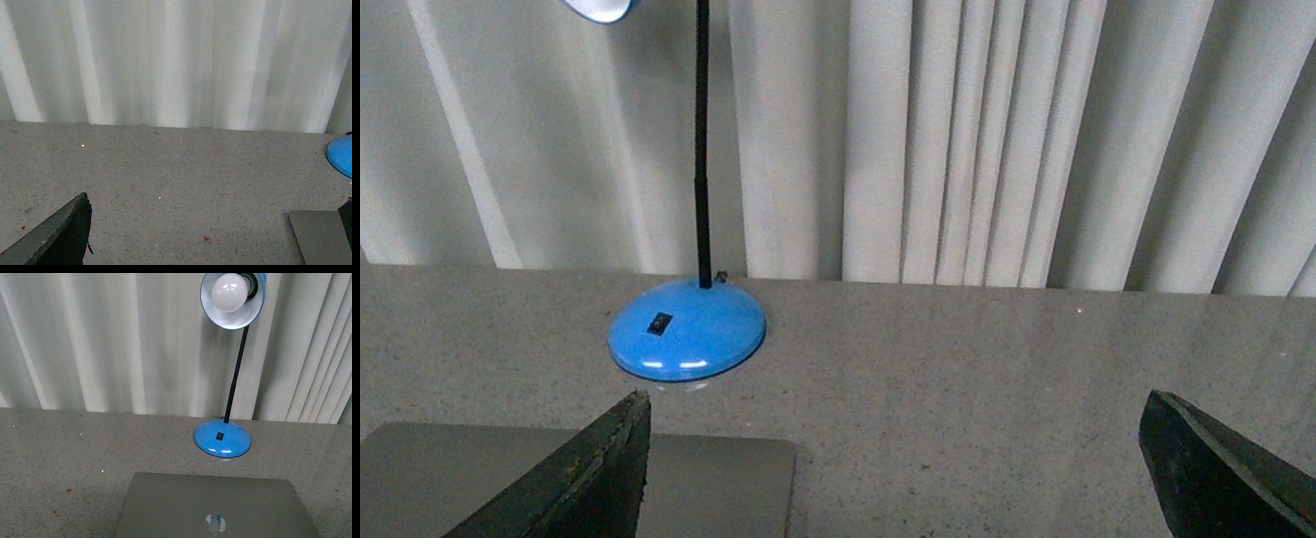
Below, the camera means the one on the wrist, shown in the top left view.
In camera coordinates, the spot at x=302, y=226 has a depth of 40.1 centimetres.
From the viewpoint of this photo, the spot at x=228, y=16 is 53.0 centimetres away.
By my estimate, the spot at x=88, y=120 is 65.2 centimetres from the camera.
